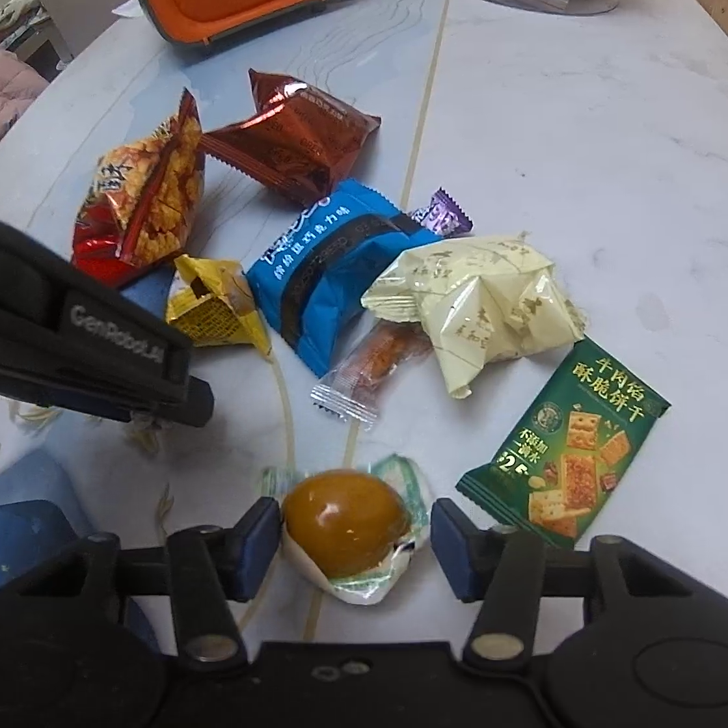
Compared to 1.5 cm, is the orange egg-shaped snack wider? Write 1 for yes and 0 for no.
1

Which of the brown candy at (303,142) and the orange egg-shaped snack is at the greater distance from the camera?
The brown candy

